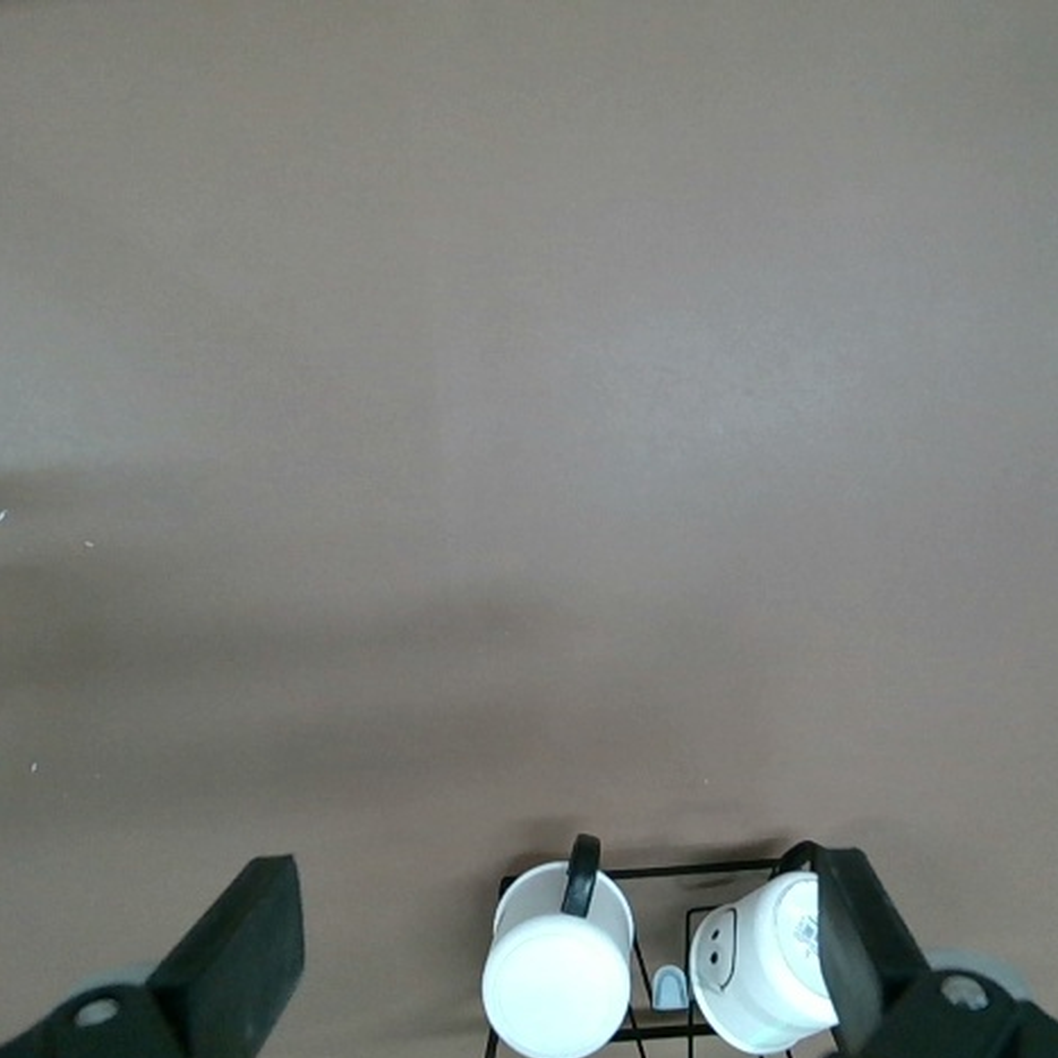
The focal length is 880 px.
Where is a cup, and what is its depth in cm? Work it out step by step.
Location: (556, 973)
Edge pixels: (492, 943), (628, 952)
Span in the image = sqrt((628 - 492)**2 + (952 - 943)**2) = 136 px
Actual span ~ 7.9 cm
Depth = focal length * actual span / span in the image = 880 * 7.9 / 136 = 51.1 cm
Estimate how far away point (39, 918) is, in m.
0.650
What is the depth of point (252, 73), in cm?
60.5
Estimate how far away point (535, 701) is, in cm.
64.8
